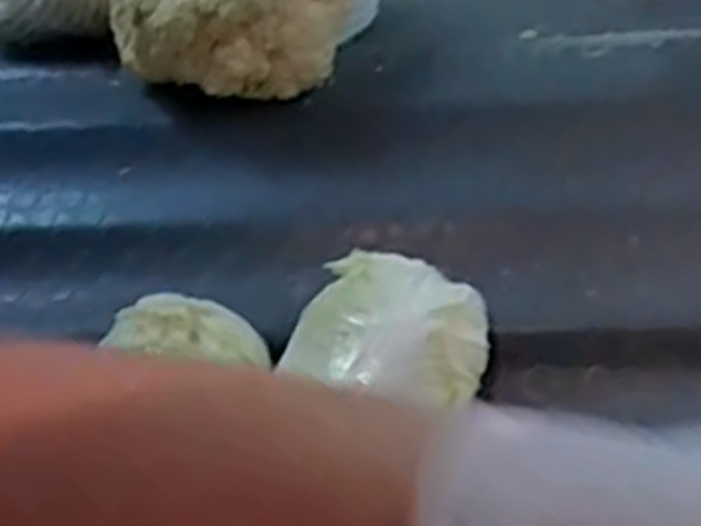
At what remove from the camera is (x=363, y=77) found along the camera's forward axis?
33.75 inches

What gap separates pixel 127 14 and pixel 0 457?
0.630 m

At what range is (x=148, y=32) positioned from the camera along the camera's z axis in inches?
31.42

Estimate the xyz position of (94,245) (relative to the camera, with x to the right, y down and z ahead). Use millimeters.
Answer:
(-197, -13, 809)

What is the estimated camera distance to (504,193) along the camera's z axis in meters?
0.793

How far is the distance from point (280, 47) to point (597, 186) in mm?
256

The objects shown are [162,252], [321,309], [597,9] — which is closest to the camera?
[321,309]

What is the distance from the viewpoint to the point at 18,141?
0.835m

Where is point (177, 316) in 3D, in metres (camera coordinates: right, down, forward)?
(-0.111, 0.035, 0.682)

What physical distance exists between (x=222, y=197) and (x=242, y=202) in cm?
1.7

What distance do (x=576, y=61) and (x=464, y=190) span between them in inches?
6.03

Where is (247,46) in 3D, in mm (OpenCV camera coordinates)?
(-79, -166, 806)

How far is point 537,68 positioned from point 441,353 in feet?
1.031

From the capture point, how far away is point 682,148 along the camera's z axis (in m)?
0.772

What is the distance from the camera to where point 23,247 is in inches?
32.27

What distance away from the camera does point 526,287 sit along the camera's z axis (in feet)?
2.478

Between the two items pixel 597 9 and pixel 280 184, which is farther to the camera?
pixel 597 9

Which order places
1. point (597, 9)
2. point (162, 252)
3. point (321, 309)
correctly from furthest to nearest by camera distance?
point (597, 9)
point (162, 252)
point (321, 309)

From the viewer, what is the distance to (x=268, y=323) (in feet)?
2.451

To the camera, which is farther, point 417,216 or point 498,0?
point 498,0

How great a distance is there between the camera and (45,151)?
83.3 centimetres

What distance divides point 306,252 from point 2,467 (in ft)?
1.864

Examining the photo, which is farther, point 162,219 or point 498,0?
point 498,0
